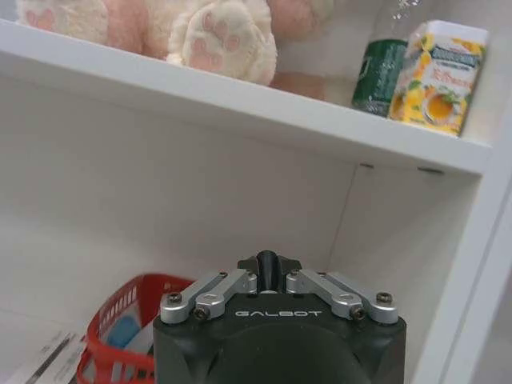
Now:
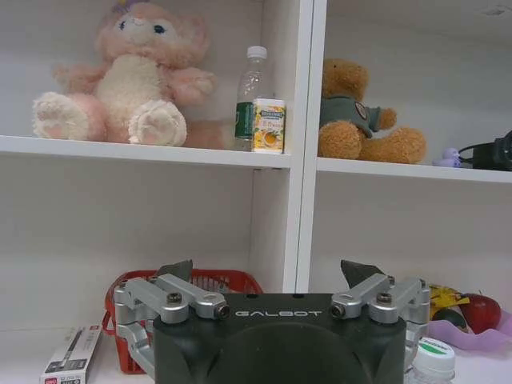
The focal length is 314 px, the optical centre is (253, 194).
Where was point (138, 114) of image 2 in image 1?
[192, 10]
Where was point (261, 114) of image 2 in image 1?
[432, 53]
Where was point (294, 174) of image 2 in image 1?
[486, 187]
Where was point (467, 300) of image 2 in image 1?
out of view
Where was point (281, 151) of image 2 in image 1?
[456, 136]
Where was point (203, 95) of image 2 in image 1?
[313, 17]
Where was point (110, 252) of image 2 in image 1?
[131, 239]
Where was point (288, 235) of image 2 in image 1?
[441, 314]
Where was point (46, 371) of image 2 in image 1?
out of view
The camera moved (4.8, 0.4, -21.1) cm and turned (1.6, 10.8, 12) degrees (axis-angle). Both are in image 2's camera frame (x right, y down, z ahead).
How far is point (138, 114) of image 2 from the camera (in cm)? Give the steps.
Same point in image 1: (192, 10)
Lens distortion: small
With the camera's turn undone = (192, 10) rotated by (-1.6, -10.8, -12) degrees = (90, 33)
Disparity in y = 33 - 114 = -81 px
Pixels from centre = 33 - 194 = -161 px
Depth = (focal length × move down - pixels from centre × move ahead) / disparity = (314 × 0.4 - (-161) × (-21.1)) / (-81) = (125.6 - 3397.1) / (-81) = -3271.5 / (-81) = 40.4 cm
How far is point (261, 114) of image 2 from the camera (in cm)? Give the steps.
Same point in image 1: (432, 53)
Lens distortion: small
With the camera's turn undone = (432, 53) rotated by (-1.6, -10.8, -12) degrees = (331, 48)
Disparity in x = 331 - 261 = 70 px
Pixels from centre = 331 - 253 = 78 px
Depth = (focal length × move right - pixels from centre × move ahead) / disparity = (314 × 4.8 - 78 × (-21.1)) / 70 = (1507.2 - (-1645.8)) / 70 = 3153 / 70 = 45.0 cm
